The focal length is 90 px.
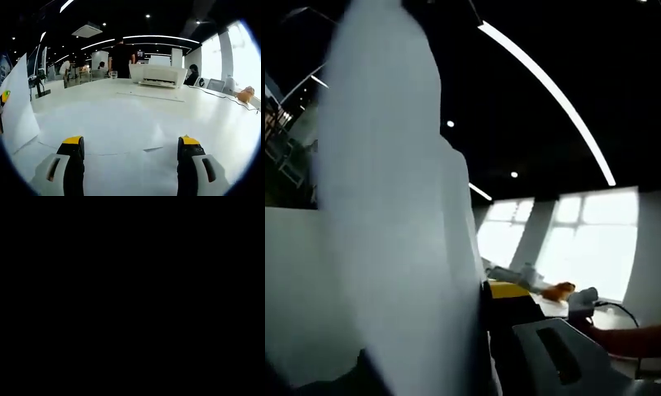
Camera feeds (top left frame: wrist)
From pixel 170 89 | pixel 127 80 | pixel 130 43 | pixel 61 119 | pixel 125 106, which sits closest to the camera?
pixel 61 119

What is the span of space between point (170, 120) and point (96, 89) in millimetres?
398

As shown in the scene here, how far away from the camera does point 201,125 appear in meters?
0.140

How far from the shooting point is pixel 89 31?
83.69 inches

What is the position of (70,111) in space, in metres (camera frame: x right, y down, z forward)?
(-0.164, 0.035, 0.190)

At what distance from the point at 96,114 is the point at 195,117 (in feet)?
0.821

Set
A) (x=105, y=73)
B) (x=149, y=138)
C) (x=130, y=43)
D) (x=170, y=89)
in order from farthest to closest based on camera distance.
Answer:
(x=130, y=43) → (x=105, y=73) → (x=170, y=89) → (x=149, y=138)

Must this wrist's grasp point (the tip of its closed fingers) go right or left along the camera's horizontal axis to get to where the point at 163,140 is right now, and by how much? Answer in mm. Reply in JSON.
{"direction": "right", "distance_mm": 40}

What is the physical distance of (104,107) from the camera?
230 millimetres

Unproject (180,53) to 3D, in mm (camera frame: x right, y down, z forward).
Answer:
(3162, -2925, 4172)

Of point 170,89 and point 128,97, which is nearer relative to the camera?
point 128,97

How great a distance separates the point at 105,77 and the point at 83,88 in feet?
8.262

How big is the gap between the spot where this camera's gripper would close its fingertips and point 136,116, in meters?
0.063

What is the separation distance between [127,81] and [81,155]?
2.308 feet

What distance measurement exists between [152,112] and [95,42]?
16.090 ft

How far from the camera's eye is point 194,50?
11.011 feet

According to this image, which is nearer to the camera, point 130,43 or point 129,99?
point 129,99

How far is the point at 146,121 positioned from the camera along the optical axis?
171 mm

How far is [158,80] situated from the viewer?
61.5 cm

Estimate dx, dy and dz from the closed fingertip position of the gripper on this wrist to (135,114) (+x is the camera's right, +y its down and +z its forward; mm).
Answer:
(1, -20, 70)

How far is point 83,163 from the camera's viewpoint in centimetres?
7.1

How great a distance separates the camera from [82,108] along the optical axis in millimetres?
215

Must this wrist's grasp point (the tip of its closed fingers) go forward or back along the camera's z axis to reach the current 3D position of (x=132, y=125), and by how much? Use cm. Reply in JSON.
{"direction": "forward", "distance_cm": 2.8}

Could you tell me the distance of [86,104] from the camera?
0.815 ft

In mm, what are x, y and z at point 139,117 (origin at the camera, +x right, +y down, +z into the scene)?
(20, 40, 186)

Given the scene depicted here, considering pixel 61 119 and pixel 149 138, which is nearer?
pixel 149 138

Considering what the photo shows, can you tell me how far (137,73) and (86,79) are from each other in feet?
10.351
